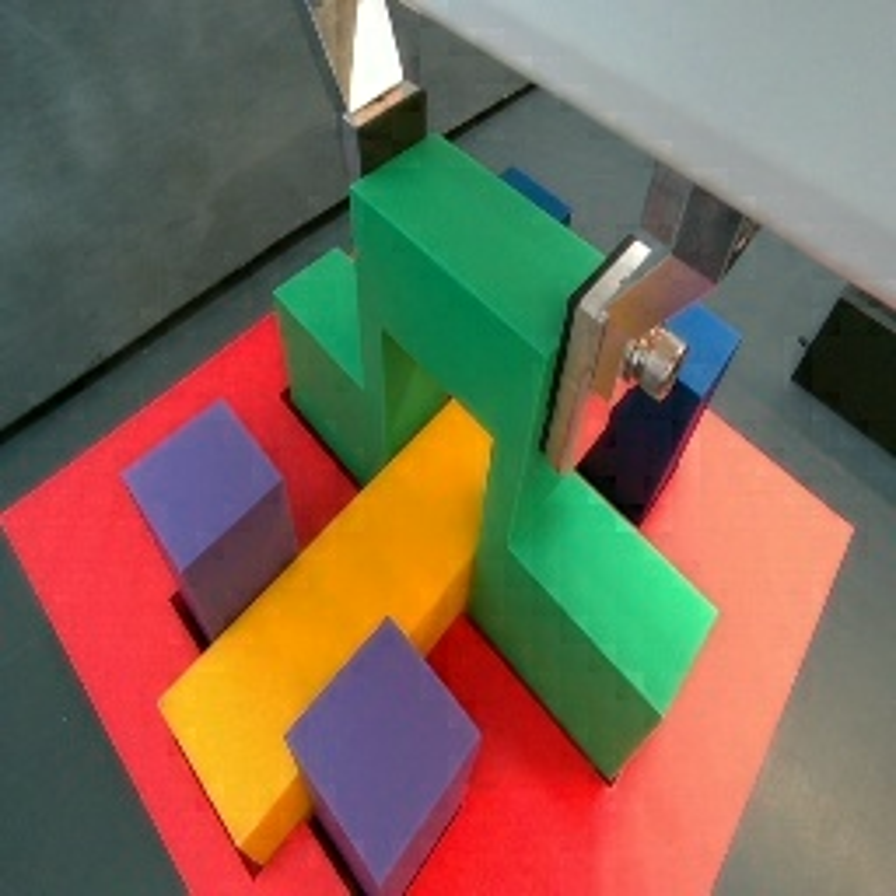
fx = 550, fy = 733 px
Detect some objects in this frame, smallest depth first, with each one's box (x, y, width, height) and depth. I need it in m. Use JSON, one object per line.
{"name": "purple block", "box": [287, 620, 193, 276], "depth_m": 0.114}
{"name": "purple block", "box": [122, 402, 176, 238], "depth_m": 0.138}
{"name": "yellow block", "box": [161, 402, 329, 462], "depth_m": 0.166}
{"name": "blue block", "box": [578, 304, 164, 221], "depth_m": 0.194}
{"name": "red board", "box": [0, 318, 850, 578], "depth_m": 0.208}
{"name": "blue block", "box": [500, 168, 70, 56], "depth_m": 0.210}
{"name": "black object", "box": [794, 287, 102, 168], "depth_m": 0.301}

